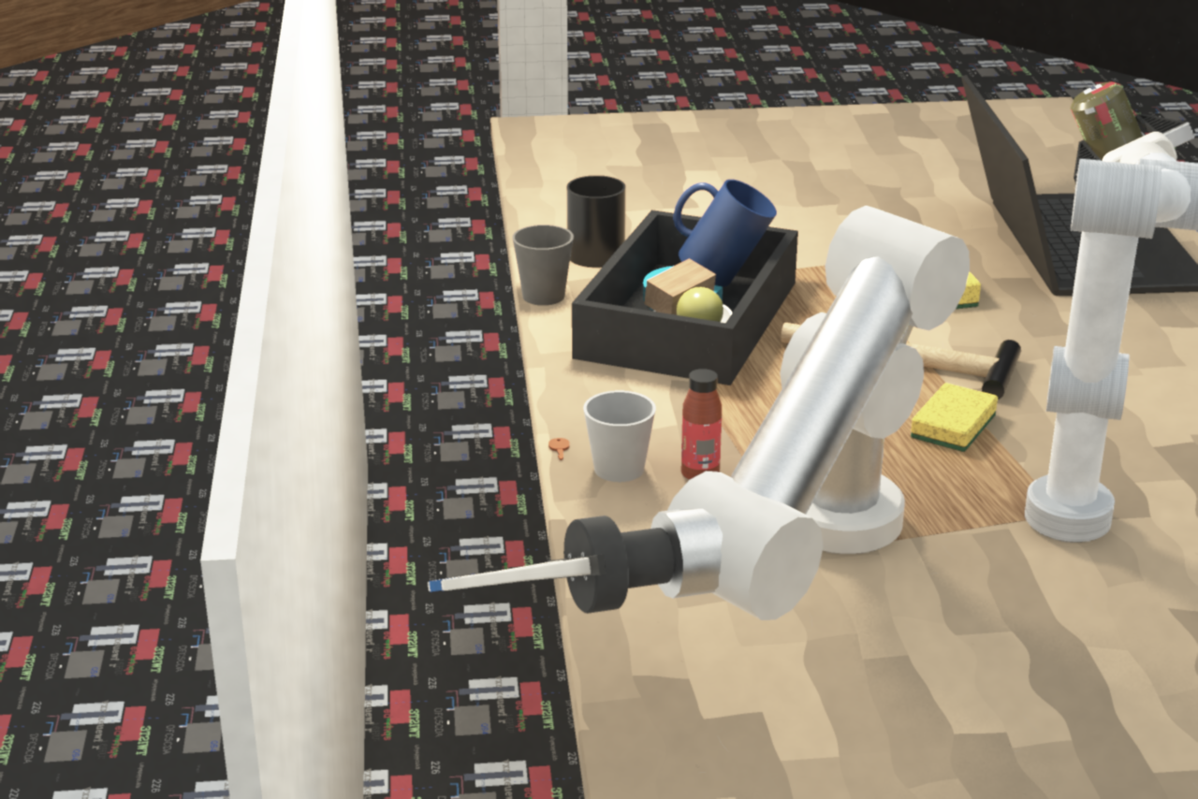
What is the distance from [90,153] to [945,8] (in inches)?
97.20

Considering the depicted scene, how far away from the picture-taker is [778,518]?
1.571 metres

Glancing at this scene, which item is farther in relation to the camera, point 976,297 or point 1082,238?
point 976,297

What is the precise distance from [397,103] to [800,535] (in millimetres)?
3525

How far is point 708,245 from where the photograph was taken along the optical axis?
235.0 cm

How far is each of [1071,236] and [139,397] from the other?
1804 millimetres

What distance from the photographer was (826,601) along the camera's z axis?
5.989ft

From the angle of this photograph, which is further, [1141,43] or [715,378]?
[1141,43]

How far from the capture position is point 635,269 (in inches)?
94.93

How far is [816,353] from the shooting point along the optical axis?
5.685ft

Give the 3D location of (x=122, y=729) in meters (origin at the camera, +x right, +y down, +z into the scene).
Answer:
(-0.679, 0.470, 2.667)

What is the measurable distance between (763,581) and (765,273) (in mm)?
799

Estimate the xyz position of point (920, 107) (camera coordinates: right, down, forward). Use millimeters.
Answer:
(521, -474, 3039)

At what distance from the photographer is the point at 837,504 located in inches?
74.62

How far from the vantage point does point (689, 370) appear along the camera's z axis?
221.9 centimetres

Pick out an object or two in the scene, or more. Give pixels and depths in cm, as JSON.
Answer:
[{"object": "block", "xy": [676, 285], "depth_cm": 229.0}, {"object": "laptop", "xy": [1025, 223], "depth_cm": 245.8}]

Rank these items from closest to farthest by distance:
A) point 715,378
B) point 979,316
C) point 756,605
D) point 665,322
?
point 756,605
point 715,378
point 665,322
point 979,316

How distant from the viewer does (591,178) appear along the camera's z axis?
251.6 centimetres
